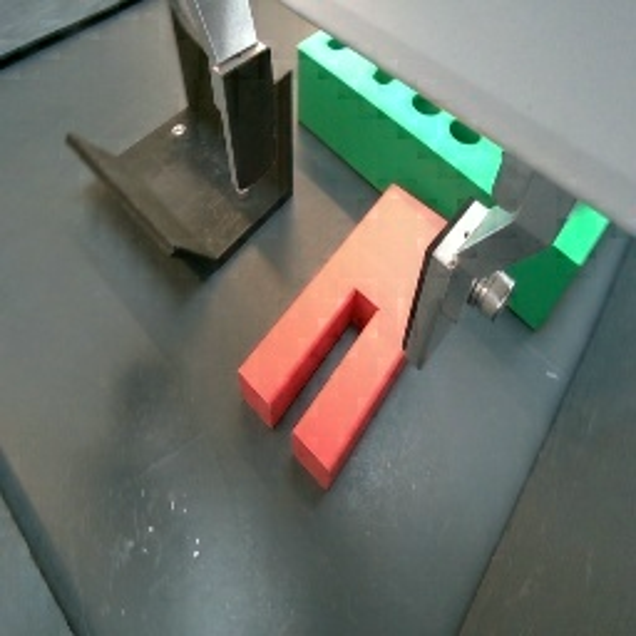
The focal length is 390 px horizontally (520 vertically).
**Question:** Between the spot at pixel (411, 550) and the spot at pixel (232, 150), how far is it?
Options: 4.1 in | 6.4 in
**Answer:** 6.4 in

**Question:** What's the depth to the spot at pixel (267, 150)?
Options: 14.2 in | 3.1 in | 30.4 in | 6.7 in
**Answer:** 6.7 in

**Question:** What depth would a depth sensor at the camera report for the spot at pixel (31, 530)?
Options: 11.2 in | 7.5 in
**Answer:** 7.5 in

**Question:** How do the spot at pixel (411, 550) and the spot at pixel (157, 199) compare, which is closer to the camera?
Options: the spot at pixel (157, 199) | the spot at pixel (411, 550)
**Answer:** the spot at pixel (411, 550)

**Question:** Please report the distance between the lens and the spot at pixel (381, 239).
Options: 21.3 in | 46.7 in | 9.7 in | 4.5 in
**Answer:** 9.7 in

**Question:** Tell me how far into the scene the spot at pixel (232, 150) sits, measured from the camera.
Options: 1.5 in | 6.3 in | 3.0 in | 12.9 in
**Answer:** 6.3 in

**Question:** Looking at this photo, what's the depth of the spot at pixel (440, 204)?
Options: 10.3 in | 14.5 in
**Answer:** 10.3 in

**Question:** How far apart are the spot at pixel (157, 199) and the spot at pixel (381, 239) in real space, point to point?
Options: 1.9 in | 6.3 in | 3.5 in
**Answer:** 6.3 in

